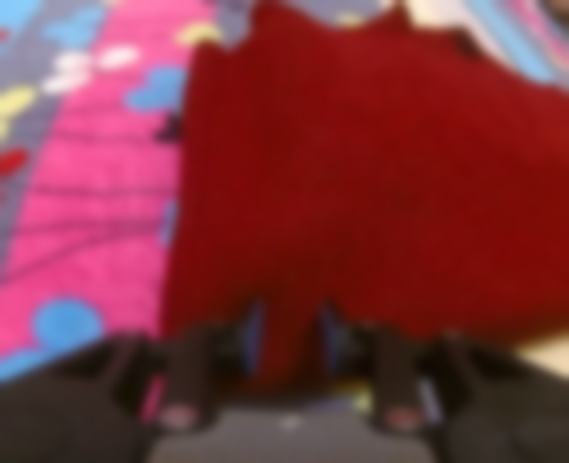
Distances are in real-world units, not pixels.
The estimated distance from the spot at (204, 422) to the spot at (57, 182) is 208 mm.
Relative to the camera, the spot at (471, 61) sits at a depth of 327 mm.
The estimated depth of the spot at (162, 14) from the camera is 326 mm.
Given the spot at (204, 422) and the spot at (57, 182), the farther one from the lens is the spot at (57, 182).
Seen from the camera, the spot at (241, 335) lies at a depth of 104 mm.
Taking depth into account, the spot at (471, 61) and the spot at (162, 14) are 318 mm apart.
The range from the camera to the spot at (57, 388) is 63 mm.
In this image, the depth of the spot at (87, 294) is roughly 184 mm.
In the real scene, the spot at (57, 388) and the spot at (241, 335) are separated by 53 mm, point to point.
